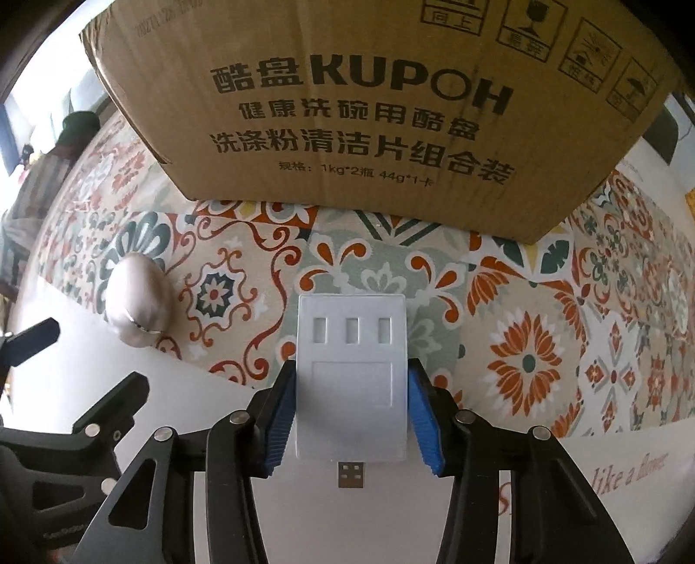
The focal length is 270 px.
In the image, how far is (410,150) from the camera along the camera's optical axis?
0.303ft

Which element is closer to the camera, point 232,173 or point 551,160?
point 551,160

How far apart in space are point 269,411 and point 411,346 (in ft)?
0.247

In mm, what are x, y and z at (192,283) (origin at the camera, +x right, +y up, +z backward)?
(-96, 9, -141)

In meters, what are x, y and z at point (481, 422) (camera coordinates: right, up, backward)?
(0.041, -0.039, -0.071)

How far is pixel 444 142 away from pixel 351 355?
9.3 centimetres

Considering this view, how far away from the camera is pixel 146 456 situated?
0.163ft

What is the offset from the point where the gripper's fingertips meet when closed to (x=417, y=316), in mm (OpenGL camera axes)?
(32, 27, -3)

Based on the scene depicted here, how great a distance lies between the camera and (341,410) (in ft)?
0.343

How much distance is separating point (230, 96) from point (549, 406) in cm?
21.7

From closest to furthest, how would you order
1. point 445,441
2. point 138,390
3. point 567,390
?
1. point 445,441
2. point 138,390
3. point 567,390

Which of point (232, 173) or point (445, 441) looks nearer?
point (445, 441)

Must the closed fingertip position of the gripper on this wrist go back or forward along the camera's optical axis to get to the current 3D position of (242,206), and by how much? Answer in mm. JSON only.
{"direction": "forward", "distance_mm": 25}

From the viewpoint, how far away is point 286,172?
4.67 inches

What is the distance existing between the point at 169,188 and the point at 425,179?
0.191m

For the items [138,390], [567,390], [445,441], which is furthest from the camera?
[567,390]

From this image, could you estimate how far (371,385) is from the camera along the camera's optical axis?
0.107 m

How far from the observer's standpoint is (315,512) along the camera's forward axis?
10.5 cm

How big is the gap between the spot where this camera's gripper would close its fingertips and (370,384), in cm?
2.3

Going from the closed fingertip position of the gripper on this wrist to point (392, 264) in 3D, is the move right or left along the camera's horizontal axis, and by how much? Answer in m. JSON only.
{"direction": "right", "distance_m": 0.021}

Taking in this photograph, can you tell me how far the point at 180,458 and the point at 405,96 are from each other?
13.6 cm

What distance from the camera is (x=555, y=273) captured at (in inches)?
5.35

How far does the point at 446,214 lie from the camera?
0.428 feet

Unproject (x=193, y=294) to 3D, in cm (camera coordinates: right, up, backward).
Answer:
(-9.3, 0.2, -13.9)

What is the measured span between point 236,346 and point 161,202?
0.138 m

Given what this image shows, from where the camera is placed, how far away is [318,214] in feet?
0.491
